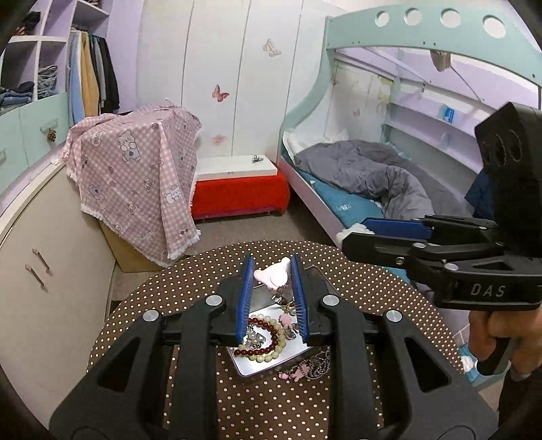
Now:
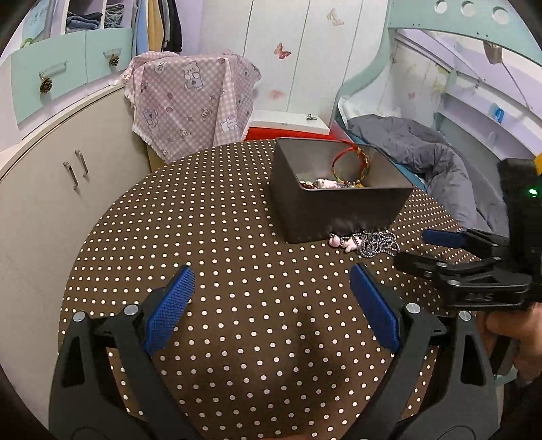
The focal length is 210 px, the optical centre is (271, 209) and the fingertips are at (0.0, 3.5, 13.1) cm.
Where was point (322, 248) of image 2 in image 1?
[274, 382]
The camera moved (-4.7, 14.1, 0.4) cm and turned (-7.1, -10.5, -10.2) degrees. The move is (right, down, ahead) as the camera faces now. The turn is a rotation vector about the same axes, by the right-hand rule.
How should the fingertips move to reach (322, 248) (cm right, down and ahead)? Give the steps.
In image 1: (274, 382)
Lens distortion: too large to triangulate
Estimated depth ≈ 20.3 cm
Right of the camera = (x - centre x) * depth / focal length = (322 - 271) * 20.3 / 210 = 4.9 cm
Down from the camera = (y - centre y) * depth / focal length = (248 - 209) * 20.3 / 210 = 3.8 cm
From the fingertips = (right, down, depth) - fingertips = (4.9, 3.8, 20.3) - (0.0, 3.5, 13.1) = (4.9, 0.3, 7.2) cm
Is that point where the fingertips would close? no
